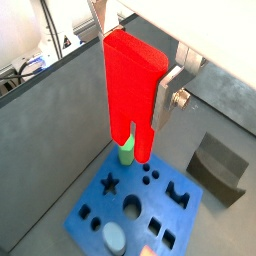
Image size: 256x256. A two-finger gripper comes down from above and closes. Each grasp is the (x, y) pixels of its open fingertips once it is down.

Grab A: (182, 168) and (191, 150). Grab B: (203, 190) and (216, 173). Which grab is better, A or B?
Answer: B

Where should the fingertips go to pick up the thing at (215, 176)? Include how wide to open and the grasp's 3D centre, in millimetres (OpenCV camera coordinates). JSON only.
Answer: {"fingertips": [[198, 183], [209, 165]], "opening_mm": 54, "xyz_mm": [204, 87, 400]}

